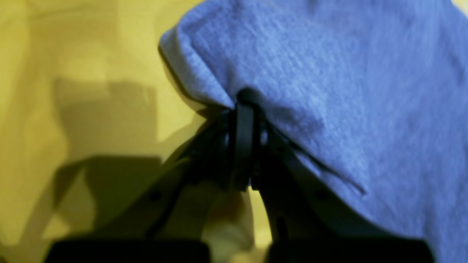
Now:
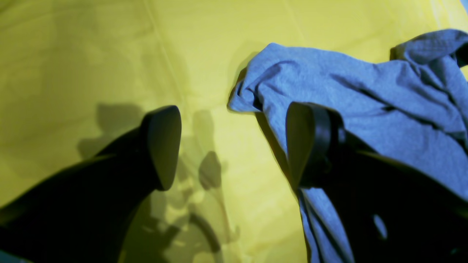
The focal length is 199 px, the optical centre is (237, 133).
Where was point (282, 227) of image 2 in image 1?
out of view
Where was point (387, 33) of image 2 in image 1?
out of view
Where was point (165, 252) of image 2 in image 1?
out of view
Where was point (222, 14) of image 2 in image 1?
out of view
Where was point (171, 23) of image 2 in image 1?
out of view
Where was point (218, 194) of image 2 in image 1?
out of view
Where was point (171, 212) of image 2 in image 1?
out of view
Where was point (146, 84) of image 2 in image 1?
out of view
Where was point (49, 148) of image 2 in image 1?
out of view
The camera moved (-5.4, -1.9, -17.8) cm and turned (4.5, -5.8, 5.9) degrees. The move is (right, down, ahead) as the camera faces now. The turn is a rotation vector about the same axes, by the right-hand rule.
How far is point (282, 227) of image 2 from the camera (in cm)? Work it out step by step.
Same point in image 1: out of view, so can't triangulate
Depth ~ 25.6 cm
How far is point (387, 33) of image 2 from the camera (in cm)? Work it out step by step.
Same point in image 1: out of view, so can't triangulate
Depth ~ 38.2 cm
